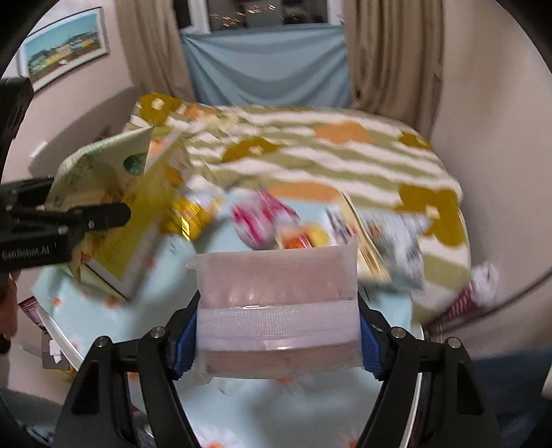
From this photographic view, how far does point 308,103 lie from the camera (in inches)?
51.52

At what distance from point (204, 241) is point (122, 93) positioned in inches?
62.84

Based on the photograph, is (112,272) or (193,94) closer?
(112,272)

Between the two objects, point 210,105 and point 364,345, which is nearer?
point 364,345

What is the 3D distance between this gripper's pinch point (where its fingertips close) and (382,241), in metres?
0.15

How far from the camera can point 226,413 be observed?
0.548ft

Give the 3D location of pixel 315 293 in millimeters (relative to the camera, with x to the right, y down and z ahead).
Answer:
(18, 26, 92)

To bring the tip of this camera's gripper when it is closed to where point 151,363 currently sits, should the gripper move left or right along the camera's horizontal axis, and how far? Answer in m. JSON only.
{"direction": "left", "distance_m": 0.043}

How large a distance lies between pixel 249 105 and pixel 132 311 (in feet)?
5.25

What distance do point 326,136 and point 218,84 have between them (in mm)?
1080

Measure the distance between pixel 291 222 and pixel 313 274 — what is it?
8.67 inches

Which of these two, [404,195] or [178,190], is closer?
[178,190]

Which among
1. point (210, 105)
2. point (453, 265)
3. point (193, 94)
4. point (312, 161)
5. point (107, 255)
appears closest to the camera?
point (107, 255)

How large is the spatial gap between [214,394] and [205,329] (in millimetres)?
175

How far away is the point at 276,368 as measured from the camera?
0.08 metres

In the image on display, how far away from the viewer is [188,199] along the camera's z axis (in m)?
0.30

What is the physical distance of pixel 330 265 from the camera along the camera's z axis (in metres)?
0.10

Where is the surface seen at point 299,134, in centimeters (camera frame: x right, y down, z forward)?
(10.6, -45.6, 87.7)

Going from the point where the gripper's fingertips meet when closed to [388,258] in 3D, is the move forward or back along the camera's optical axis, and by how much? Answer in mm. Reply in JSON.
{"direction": "forward", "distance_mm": 71}

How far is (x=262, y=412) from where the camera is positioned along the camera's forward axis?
0.17 metres

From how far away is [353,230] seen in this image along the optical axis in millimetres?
219

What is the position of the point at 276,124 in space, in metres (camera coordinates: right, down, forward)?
(0.002, -0.554, 0.953)

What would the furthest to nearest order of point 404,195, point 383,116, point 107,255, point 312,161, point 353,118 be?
1. point 383,116
2. point 353,118
3. point 312,161
4. point 404,195
5. point 107,255

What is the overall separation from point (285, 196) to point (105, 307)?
0.54 meters

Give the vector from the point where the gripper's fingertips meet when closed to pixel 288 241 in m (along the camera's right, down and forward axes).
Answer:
(0.014, -0.030, 0.131)

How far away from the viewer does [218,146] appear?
34.30 inches

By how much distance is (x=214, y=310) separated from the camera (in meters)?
0.09
